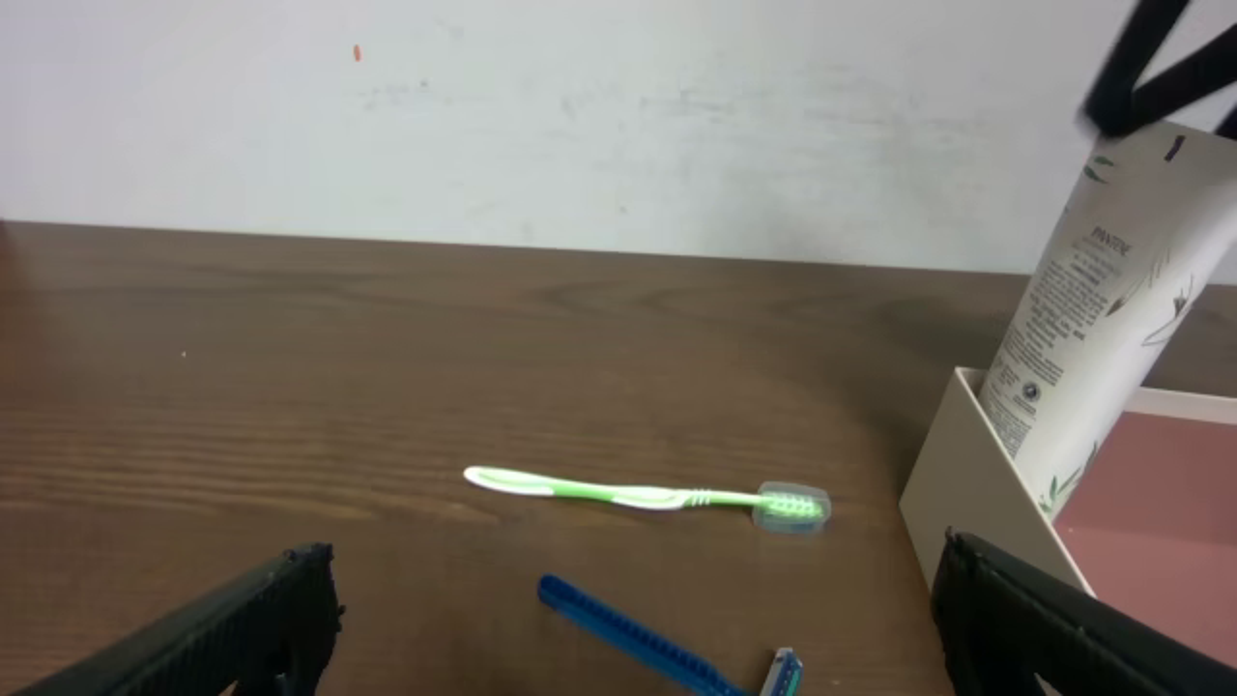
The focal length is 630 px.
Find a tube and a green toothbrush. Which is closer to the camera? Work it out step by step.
Tube: at (1145, 232), depth ~ 21.3 cm
Green toothbrush: at (793, 505), depth ~ 31.5 cm
Compare the depths: 21.3 < 31.5
Closer to the camera: tube
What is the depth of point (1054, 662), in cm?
6.4
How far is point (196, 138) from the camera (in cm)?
55.0
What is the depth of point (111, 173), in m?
0.56
